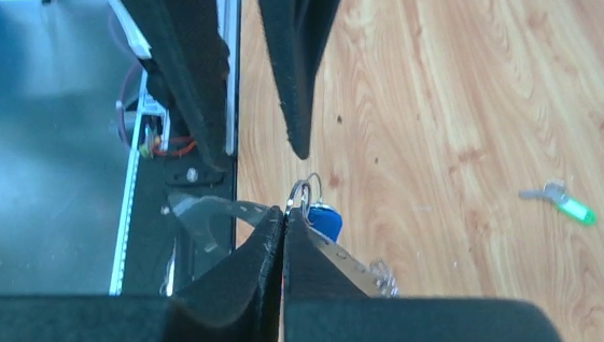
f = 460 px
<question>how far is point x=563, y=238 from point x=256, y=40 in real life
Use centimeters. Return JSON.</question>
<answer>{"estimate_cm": 46.7}</answer>
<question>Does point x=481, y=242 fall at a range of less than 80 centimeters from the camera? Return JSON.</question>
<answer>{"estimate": true}</answer>
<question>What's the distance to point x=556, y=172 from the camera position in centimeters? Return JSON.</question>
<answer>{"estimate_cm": 54.6}</answer>
